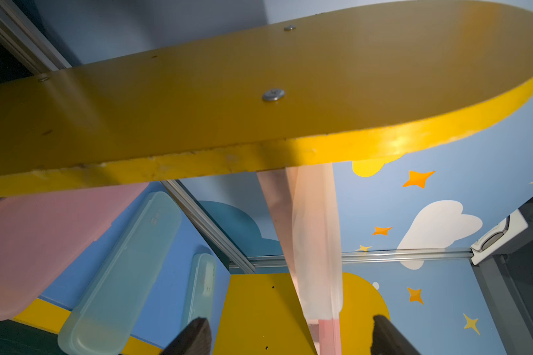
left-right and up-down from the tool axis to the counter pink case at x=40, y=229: left: 0.23 m; down: 0.03 m
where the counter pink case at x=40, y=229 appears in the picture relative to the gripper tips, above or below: above
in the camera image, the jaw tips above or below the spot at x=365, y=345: above
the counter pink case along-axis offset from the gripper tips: 0.10 m
